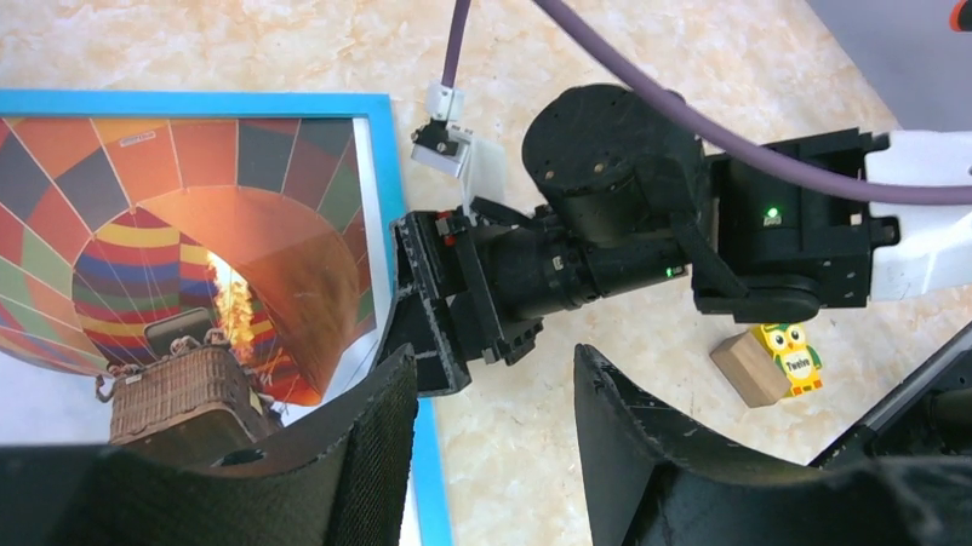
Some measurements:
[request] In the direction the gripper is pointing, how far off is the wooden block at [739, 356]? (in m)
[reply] 0.164m
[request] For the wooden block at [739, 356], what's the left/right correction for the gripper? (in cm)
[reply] right by 20.8cm
